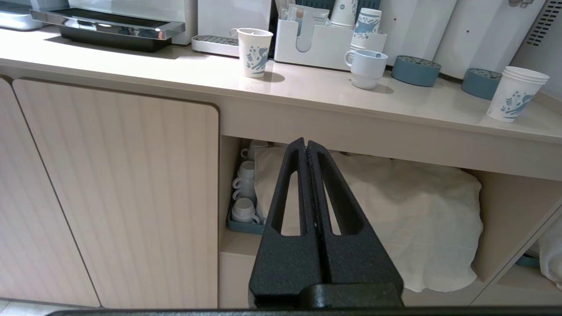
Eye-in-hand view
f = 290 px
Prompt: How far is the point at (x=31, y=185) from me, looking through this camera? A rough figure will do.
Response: 0.70 m

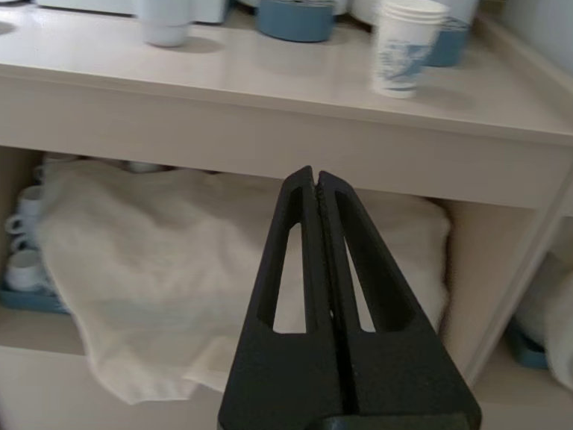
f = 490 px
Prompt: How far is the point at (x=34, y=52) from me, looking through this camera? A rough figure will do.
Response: 0.55 m

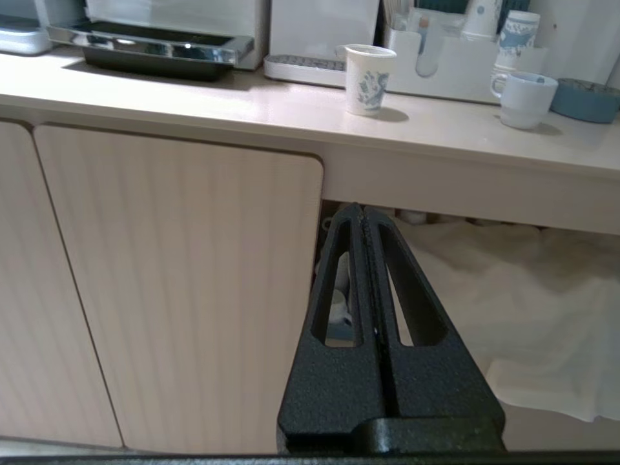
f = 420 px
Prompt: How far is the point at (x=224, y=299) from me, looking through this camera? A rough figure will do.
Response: 0.74 m

